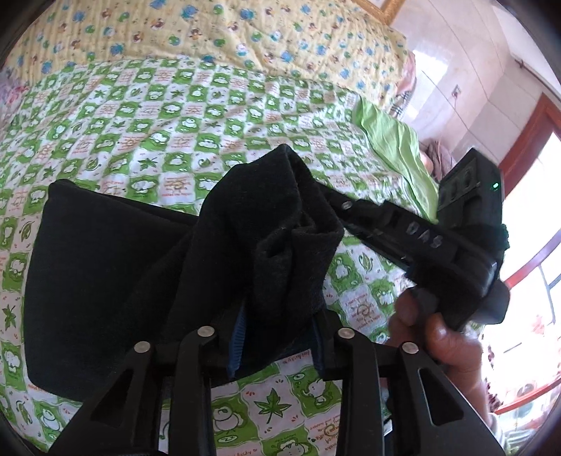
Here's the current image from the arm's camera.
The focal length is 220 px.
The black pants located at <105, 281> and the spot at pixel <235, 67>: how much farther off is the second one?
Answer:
It's 25.7 centimeters deeper.
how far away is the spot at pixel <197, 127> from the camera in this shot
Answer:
About 30.2 centimeters.
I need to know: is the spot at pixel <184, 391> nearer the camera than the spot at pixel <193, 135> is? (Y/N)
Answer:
Y
